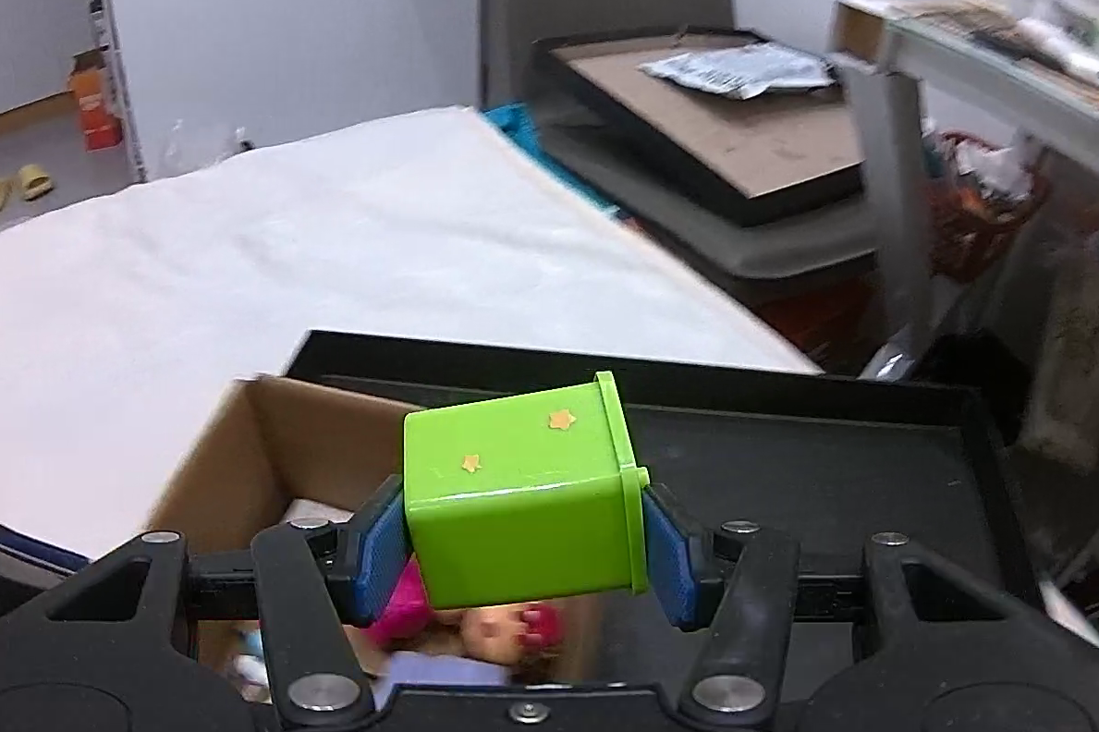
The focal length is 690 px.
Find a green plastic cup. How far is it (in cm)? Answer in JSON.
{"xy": [523, 500], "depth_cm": 11.9}
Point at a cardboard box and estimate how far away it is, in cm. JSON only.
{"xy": [250, 447], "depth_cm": 27.6}
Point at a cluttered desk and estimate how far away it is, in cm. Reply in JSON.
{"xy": [1064, 69], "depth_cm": 28.6}
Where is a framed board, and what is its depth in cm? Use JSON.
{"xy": [721, 125], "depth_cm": 74.6}
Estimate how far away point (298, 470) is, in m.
0.295
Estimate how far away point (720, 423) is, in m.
0.386
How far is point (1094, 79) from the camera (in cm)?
27.0
